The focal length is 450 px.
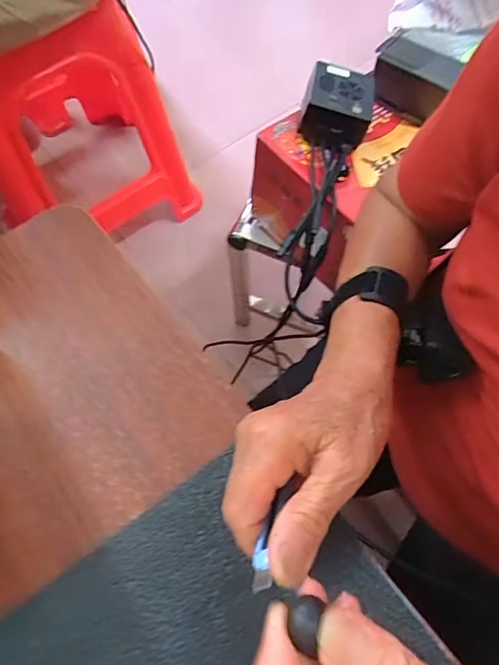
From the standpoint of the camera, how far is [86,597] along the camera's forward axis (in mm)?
273

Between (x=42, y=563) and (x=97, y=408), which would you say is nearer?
(x=42, y=563)

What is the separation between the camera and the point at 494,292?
260 millimetres

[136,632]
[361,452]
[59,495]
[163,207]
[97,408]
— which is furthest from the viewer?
[163,207]

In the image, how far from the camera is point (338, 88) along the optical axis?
19.65 inches

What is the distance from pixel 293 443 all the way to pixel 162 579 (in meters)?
0.135

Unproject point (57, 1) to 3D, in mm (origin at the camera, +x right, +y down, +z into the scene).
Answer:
(-241, -415, 564)

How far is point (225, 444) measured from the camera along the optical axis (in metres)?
0.320

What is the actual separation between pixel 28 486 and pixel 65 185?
3.042ft

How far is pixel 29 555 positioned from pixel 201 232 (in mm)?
860

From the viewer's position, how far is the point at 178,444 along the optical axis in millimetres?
323

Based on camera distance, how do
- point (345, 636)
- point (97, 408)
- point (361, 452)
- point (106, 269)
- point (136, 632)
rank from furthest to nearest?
point (106, 269) → point (97, 408) → point (136, 632) → point (361, 452) → point (345, 636)

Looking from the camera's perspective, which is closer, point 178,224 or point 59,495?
point 59,495

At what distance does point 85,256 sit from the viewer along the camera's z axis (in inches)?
15.25

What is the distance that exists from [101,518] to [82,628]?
61 millimetres

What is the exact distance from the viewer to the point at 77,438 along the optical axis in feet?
1.069

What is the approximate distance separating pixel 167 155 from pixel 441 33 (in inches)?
29.75

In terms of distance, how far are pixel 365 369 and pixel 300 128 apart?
0.370m

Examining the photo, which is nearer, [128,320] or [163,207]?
[128,320]

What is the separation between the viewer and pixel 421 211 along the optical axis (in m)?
0.320

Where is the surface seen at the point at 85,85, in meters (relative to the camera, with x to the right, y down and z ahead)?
(-0.375, -0.564, 1.029)

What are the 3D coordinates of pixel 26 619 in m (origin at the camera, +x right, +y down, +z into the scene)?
(-0.133, 0.171, 0.269)

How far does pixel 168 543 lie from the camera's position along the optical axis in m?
0.281
